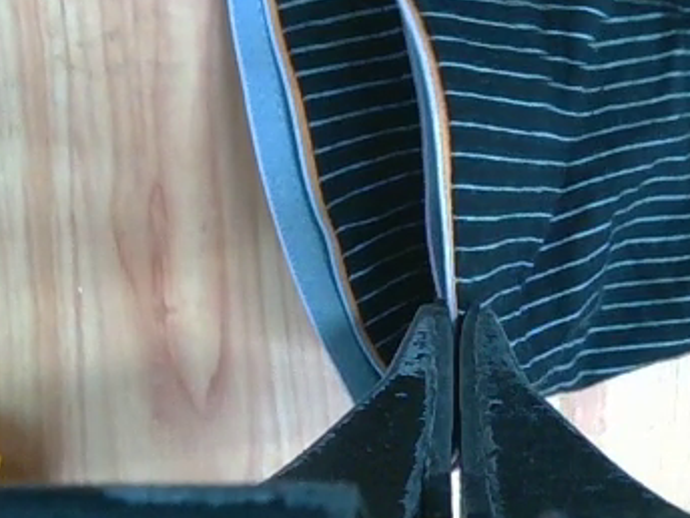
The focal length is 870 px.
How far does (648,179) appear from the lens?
19.2 cm

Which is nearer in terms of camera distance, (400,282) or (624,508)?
(624,508)

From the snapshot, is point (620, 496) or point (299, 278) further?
point (299, 278)

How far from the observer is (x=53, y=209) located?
0.177 m

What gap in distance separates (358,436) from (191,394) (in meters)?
0.105

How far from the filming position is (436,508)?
0.231 feet

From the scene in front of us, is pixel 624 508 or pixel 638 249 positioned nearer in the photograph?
pixel 624 508

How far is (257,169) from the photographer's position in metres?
0.184

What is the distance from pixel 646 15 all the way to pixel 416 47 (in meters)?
0.061

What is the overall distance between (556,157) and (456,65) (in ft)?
0.099

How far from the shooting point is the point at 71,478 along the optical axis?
0.617 feet

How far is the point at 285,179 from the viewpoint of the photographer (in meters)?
0.168

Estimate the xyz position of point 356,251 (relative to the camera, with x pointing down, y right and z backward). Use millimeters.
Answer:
(-1, 3, -167)

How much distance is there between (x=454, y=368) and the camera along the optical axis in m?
0.113

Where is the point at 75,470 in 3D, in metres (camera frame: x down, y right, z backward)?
(0.043, -0.054, -0.188)

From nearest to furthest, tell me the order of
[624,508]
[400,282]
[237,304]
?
1. [624,508]
2. [400,282]
3. [237,304]

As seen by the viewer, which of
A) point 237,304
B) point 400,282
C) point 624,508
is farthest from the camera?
point 237,304

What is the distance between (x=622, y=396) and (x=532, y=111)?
8.3 centimetres

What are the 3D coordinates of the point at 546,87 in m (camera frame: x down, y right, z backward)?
(-0.036, 0.042, -0.175)

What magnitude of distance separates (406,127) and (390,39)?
0.018 m

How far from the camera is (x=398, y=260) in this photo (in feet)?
0.550

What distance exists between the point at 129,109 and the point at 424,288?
68 mm

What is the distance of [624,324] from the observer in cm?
19.9
